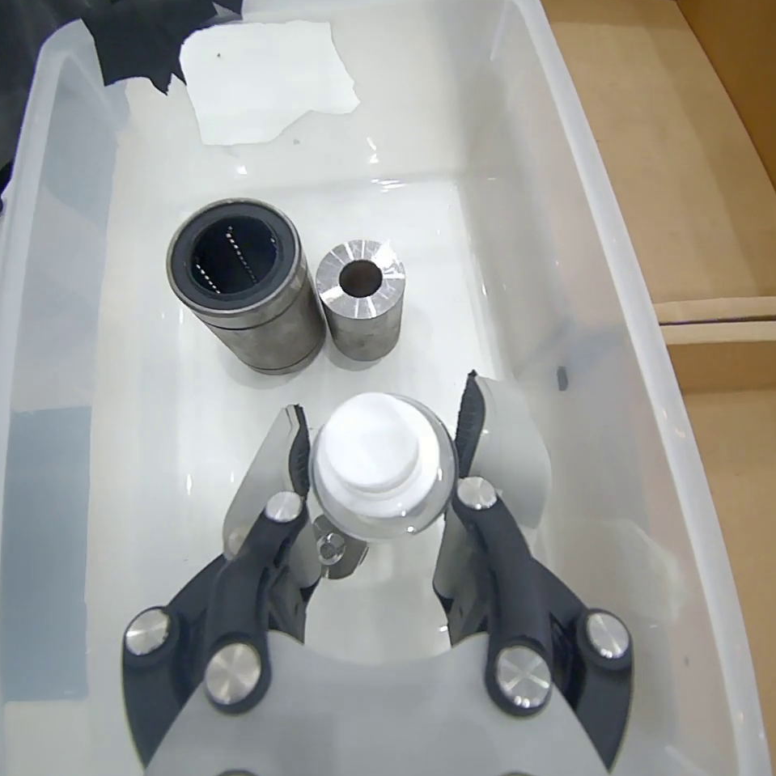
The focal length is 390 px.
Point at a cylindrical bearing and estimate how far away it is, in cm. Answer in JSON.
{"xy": [237, 265], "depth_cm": 17.2}
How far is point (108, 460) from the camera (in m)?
0.195
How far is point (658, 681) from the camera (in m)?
0.115
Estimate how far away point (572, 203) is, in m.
0.133
